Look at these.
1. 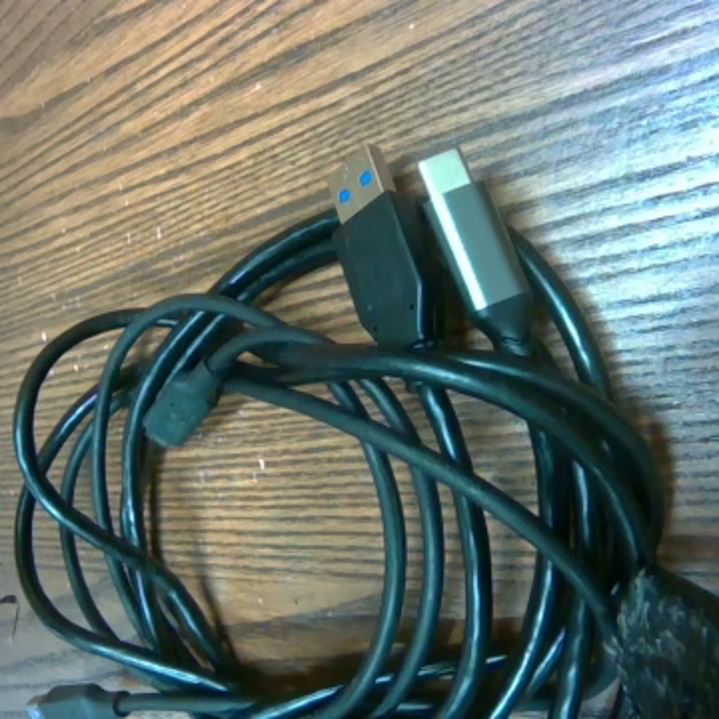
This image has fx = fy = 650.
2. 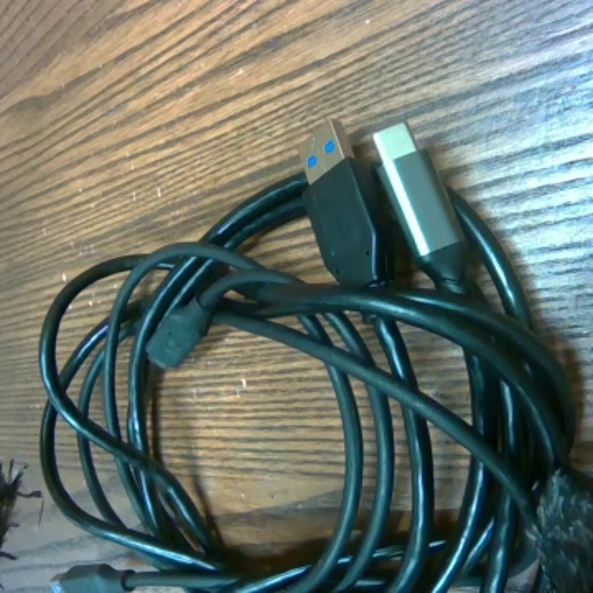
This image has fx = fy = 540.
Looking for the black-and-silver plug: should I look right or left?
Right

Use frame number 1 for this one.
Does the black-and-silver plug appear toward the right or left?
Right

